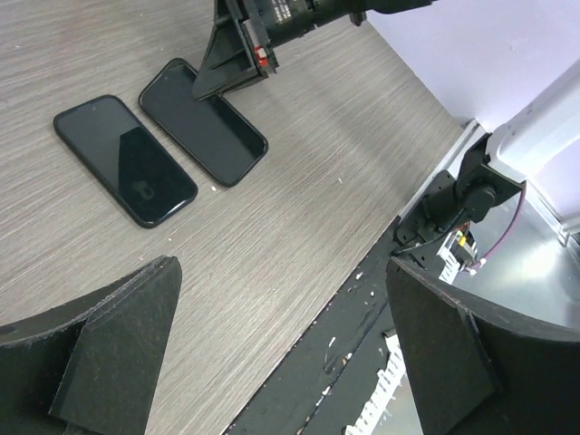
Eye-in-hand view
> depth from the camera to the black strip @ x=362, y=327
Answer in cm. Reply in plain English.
Seen from the camera, the black strip @ x=362, y=327 lies at a depth of 43.4 centimeters.
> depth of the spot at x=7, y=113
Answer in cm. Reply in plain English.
Seen from the camera, the spot at x=7, y=113 lies at a depth of 34.4 centimeters.
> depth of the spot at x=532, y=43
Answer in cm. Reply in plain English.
Seen from the camera, the spot at x=532, y=43 lies at a depth of 60.4 centimeters.
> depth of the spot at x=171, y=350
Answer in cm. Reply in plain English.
Seen from the camera, the spot at x=171, y=350 lies at a depth of 33.2 centimeters.
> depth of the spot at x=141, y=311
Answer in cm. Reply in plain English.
Seen from the camera, the spot at x=141, y=311 lies at a depth of 10.8 centimeters.
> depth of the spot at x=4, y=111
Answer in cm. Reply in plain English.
Seen from the camera, the spot at x=4, y=111 lies at a depth of 34.3 centimeters.
